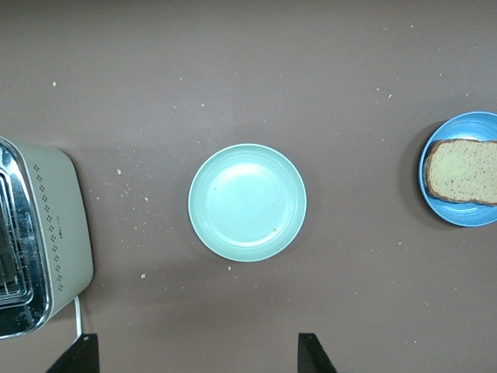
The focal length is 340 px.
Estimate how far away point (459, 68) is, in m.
0.585
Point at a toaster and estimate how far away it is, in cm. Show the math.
Pixel: (13, 191)
Edges: (16, 140), (16, 335)
Size in the image = 335 - 140 = 195 px
True size ≈ 23.8 cm
Depth = focal length * true size / size in the image = 340 * 23.8 / 195 = 41.5 cm
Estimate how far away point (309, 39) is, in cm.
57.0
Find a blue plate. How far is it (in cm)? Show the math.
Pixel: (248, 200)
Edges: (188, 202), (306, 202)
Size in the image = 306 - 188 = 118 px
True size ≈ 20.0 cm
Depth = focal length * true size / size in the image = 340 * 20.0 / 118 = 57.6 cm
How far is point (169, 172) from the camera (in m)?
0.580
